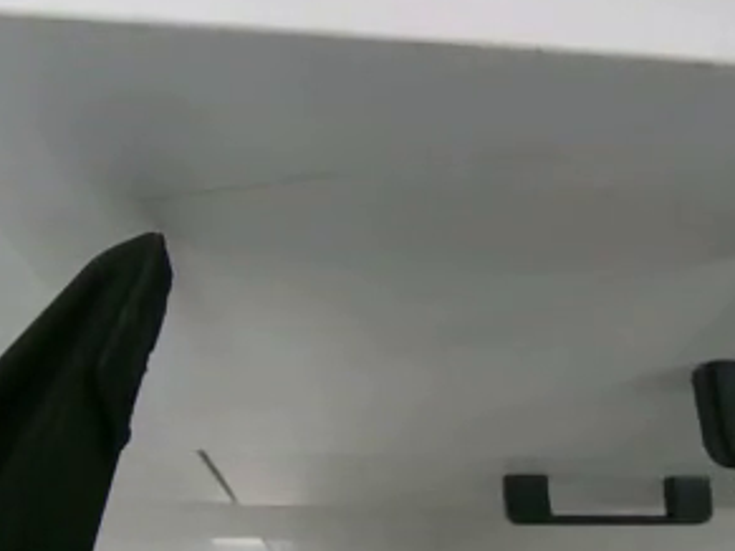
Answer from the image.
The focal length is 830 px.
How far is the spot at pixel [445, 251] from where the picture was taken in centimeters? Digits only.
13.5
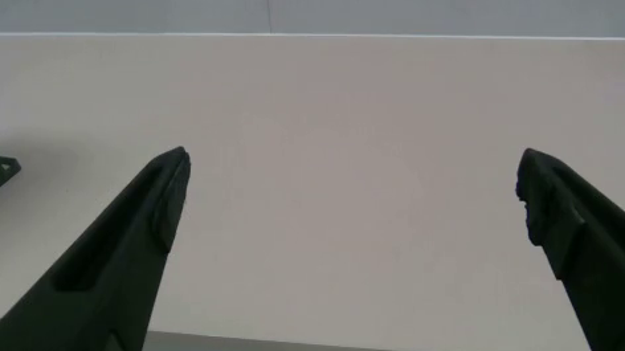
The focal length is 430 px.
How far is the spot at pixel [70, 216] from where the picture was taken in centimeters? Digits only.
40.6
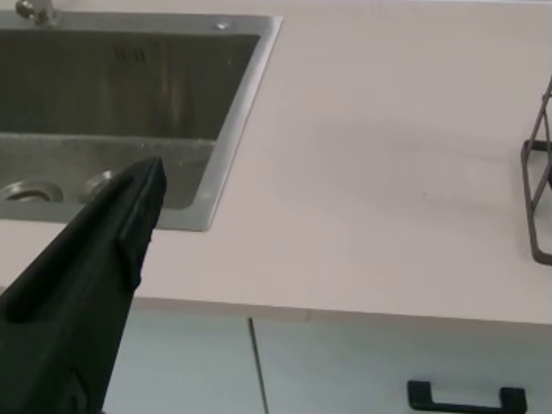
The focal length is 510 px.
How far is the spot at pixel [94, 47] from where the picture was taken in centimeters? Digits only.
71.7
